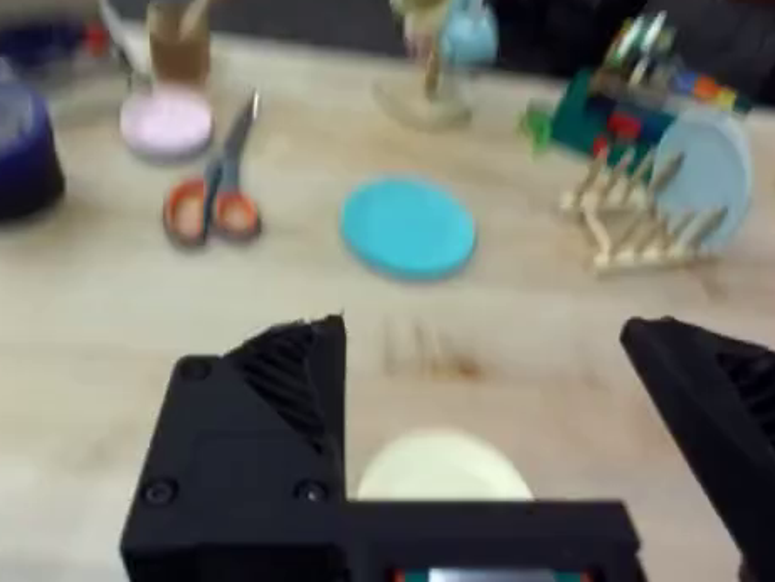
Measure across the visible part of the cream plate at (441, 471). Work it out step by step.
Physical size: about 9.8 cm
Opposite edges: (367, 464), (513, 464)
Size in pixels = 513 - 367 = 146 px
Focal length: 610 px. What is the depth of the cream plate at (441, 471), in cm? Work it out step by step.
Distance from the camera = focal length * physical size / size in pixels = 610 * 9.8 / 146 = 40.9 cm
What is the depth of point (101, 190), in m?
0.508
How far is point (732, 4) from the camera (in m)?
2.952
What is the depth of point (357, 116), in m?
0.616
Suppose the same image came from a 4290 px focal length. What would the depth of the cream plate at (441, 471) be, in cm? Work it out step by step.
Distance from the camera = focal length * physical size / size in pixels = 4290 * 9.8 / 146 = 288.0 cm
